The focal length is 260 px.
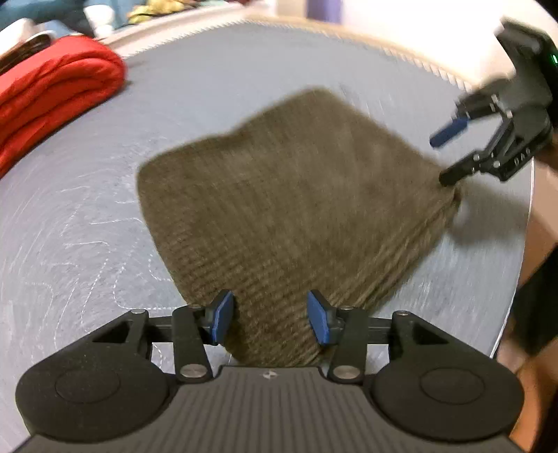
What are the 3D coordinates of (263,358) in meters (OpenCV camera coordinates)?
(-0.005, 0.076, 0.142)

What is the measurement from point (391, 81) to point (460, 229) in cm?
43.1

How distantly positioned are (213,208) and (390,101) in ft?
1.32

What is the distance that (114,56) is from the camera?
44.5 centimetres

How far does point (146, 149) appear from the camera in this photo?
13.39 inches

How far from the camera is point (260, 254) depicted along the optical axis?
0.623 feet

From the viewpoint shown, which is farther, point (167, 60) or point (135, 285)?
point (167, 60)

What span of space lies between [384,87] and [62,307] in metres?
0.64

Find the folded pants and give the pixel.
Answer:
(286, 209)

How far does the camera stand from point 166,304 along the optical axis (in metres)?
0.20

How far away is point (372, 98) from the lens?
16.08 inches

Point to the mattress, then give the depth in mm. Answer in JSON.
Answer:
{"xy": [77, 223], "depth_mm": 258}

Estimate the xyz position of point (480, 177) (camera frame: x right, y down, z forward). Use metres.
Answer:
(0.296, -0.078, 0.275)

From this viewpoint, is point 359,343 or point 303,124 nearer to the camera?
point 359,343

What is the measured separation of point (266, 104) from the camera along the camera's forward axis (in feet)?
1.30

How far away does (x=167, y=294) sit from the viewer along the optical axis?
20.1cm

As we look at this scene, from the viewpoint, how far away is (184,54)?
69.8 cm

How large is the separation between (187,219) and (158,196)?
1.58 inches

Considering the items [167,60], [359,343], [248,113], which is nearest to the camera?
[359,343]
